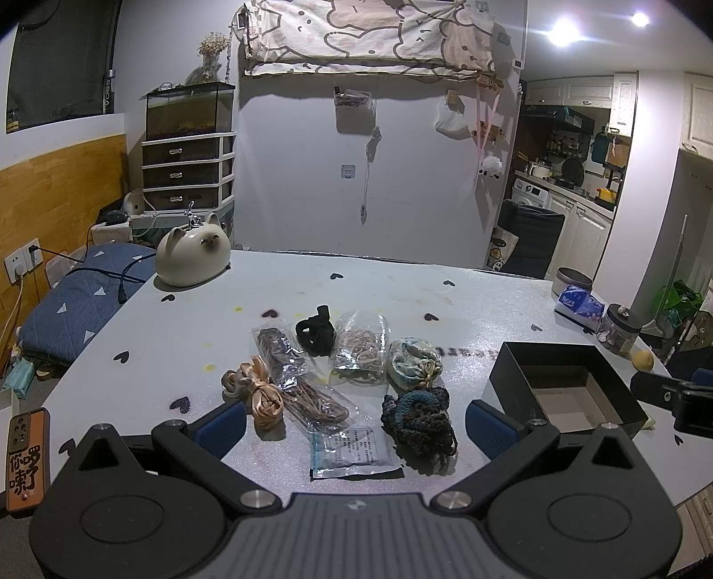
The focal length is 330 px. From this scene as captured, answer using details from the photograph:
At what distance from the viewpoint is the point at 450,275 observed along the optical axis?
77.5 cm

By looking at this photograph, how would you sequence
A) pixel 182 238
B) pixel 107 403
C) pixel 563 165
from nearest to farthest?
pixel 107 403 < pixel 182 238 < pixel 563 165

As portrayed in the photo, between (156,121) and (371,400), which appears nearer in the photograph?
(371,400)

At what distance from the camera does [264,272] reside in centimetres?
69.5

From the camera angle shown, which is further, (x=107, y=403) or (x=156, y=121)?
(x=156, y=121)

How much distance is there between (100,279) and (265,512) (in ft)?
3.403

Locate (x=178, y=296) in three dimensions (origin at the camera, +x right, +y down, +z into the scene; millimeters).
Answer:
(-344, -50, 582)

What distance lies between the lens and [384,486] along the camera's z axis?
0.316m

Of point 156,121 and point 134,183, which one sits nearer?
point 156,121

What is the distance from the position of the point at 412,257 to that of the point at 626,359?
1011 millimetres

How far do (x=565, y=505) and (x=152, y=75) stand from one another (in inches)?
65.29

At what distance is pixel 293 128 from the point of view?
1127 mm

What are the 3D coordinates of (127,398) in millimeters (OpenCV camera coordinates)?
(-304, 101, 361)

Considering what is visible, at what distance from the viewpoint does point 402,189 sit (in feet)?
4.169

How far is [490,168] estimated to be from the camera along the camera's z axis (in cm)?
115.8

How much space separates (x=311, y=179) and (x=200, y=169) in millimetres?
449

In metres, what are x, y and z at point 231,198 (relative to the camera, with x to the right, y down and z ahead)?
(-0.497, -0.495, 1.203)

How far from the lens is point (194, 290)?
60.5cm

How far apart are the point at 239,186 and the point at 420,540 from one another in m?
1.438

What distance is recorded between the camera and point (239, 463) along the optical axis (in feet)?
1.045

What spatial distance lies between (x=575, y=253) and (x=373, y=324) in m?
2.313

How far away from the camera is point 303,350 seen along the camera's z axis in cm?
49.3

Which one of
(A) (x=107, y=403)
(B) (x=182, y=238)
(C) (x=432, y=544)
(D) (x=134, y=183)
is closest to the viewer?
(C) (x=432, y=544)
